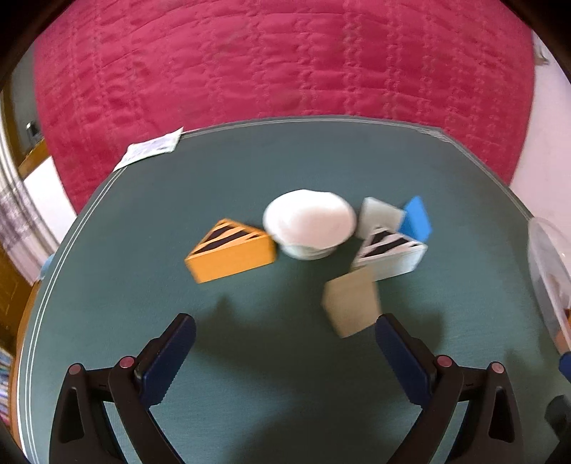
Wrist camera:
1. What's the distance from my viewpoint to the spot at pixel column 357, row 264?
around 127 millimetres
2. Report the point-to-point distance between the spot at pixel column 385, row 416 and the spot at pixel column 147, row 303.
around 180 millimetres
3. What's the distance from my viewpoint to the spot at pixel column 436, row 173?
around 252 millimetres
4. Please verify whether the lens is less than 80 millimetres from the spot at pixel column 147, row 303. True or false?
false
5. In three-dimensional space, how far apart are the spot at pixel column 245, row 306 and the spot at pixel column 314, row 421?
around 85 millimetres
